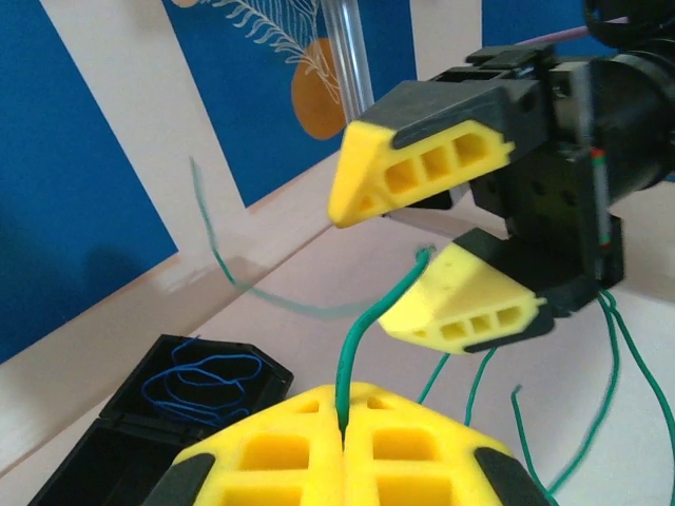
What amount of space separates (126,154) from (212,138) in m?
0.122

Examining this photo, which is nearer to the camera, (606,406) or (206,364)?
(606,406)

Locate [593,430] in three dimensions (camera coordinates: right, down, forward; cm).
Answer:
(25.4, 17.7, 40.8)

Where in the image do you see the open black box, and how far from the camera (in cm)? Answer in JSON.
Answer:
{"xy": [116, 443], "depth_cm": 46.8}

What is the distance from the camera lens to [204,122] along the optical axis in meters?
0.580

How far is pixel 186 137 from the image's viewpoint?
568 millimetres

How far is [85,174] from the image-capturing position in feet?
1.625

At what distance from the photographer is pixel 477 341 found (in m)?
0.173

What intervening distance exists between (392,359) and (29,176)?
0.474 meters

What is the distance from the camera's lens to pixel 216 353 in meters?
0.504

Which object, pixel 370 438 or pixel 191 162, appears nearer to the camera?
pixel 370 438

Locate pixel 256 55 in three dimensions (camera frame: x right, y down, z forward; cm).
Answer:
(-11.9, -28.9, 60.6)

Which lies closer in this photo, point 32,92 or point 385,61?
point 32,92

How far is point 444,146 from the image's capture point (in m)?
0.129

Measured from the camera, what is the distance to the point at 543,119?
0.131 metres

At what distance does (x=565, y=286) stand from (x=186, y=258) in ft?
1.837

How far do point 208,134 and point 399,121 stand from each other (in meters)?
0.517

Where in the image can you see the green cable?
(354, 335)

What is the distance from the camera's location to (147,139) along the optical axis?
0.533 m
